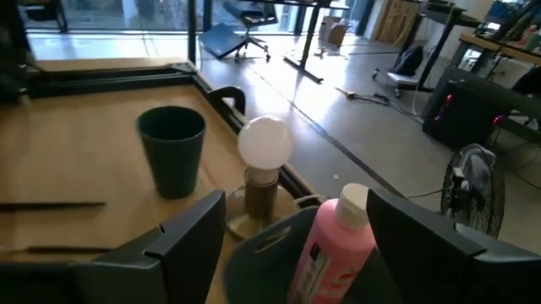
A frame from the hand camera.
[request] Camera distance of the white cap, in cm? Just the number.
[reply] 19.2
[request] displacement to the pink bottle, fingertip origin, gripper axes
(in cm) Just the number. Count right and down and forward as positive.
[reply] [+3.6, +7.3, +6.4]
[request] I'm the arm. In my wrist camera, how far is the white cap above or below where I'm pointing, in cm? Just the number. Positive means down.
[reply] +5.1
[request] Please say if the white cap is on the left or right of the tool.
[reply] right
